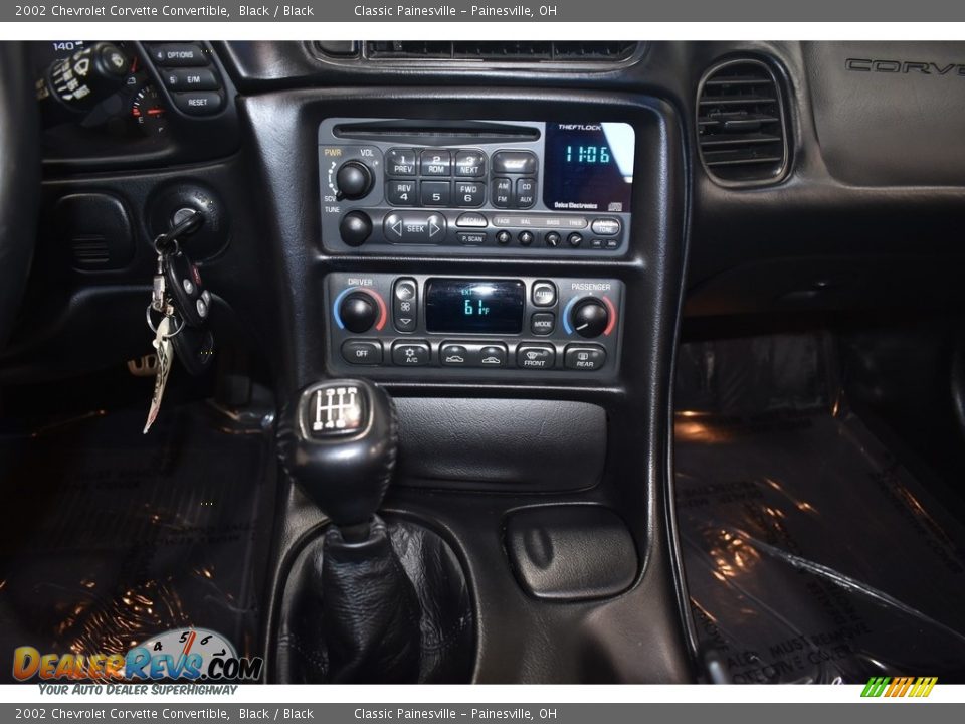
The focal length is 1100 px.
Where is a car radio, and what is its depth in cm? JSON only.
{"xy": [475, 187], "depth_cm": 70.4}
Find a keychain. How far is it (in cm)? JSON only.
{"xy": [178, 311], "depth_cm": 70.1}
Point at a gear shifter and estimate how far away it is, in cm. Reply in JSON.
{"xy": [363, 554], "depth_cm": 62.7}
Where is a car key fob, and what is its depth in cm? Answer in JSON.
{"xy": [187, 289], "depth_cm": 70.5}
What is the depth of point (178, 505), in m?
0.968
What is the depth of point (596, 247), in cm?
72.1
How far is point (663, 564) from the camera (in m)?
0.721
